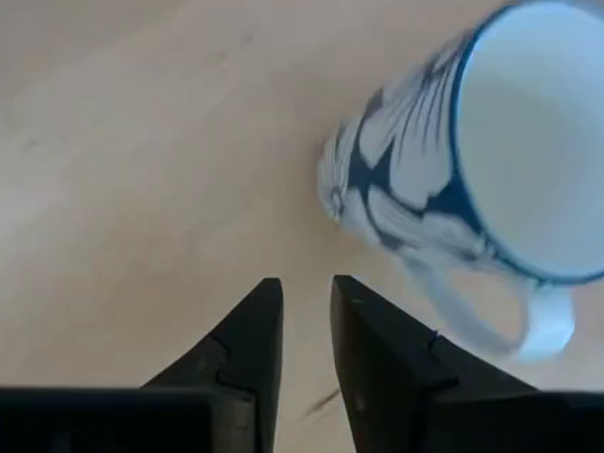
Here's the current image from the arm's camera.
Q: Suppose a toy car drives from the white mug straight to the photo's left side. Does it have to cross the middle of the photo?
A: yes
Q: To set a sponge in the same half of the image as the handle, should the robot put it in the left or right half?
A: right
